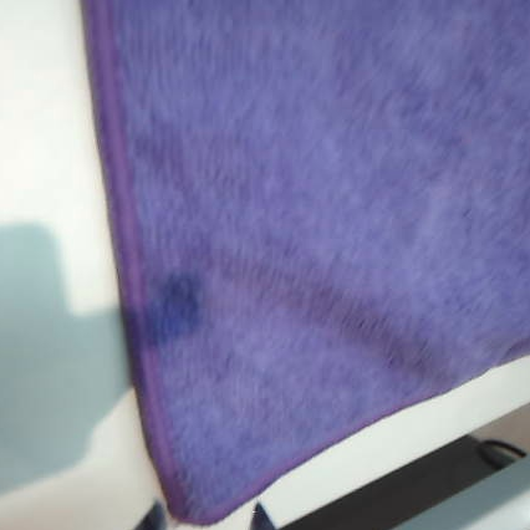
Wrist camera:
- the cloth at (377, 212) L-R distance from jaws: Right: 4.2 cm.
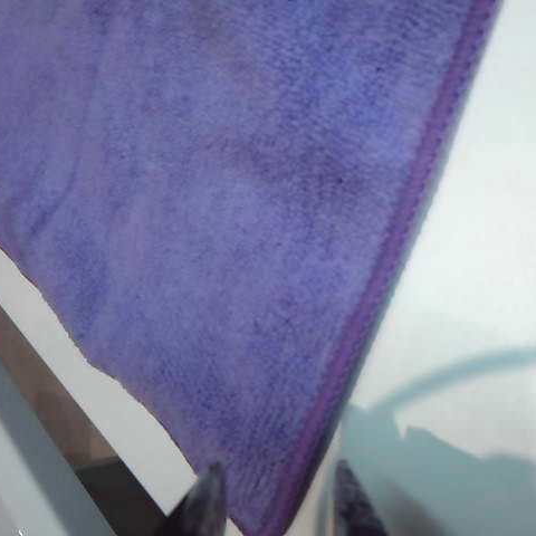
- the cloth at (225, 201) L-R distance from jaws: Left: 2.4 cm.
